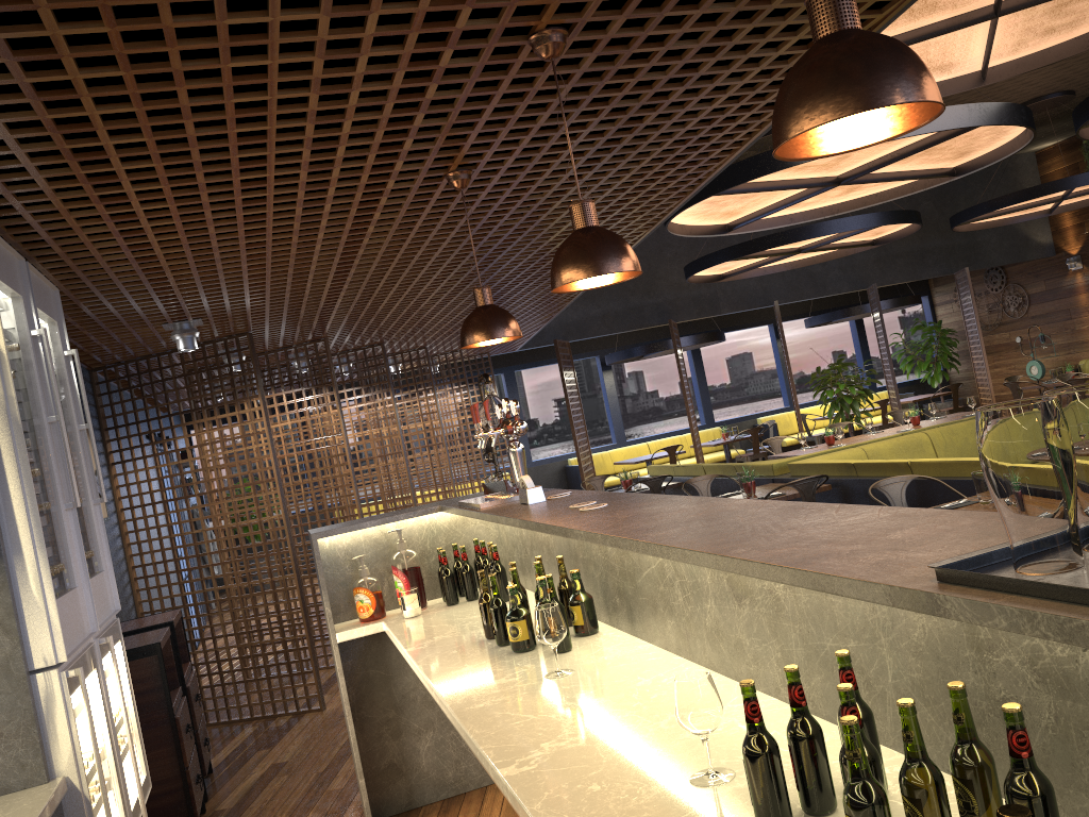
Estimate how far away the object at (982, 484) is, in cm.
518.9
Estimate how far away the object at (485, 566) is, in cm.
441.3
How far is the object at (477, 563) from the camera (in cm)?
455.3
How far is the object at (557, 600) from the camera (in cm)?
308.6
